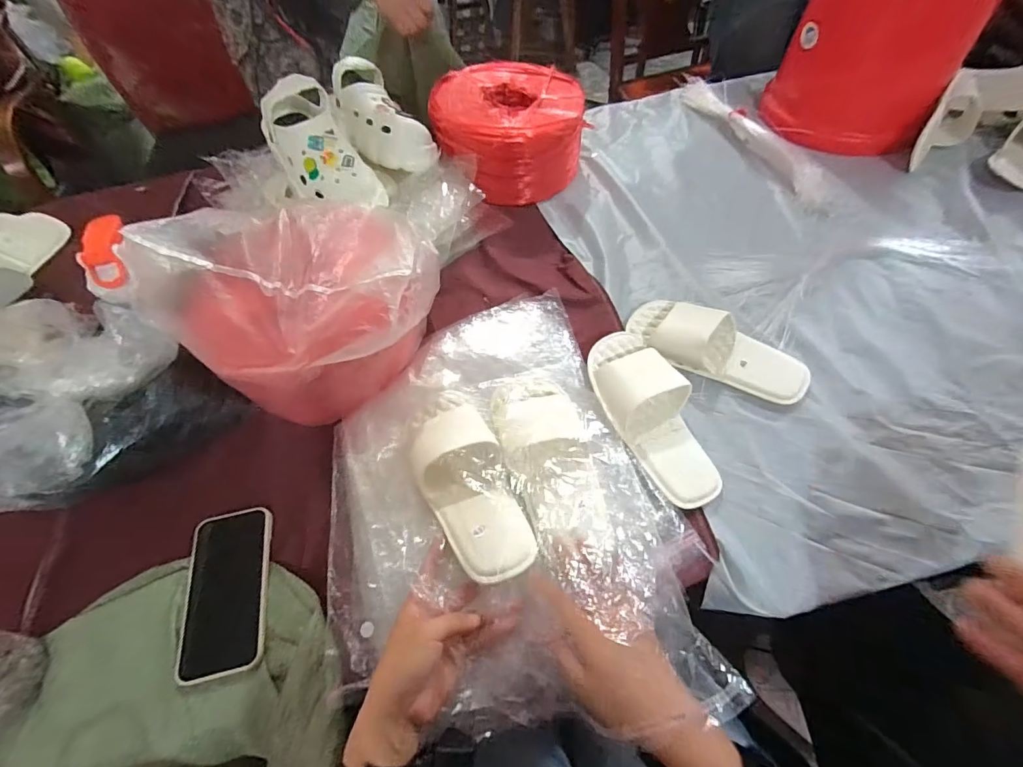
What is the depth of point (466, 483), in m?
0.426
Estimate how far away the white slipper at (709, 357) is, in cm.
57.1
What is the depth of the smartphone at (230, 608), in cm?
46.3
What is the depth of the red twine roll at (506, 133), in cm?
80.8
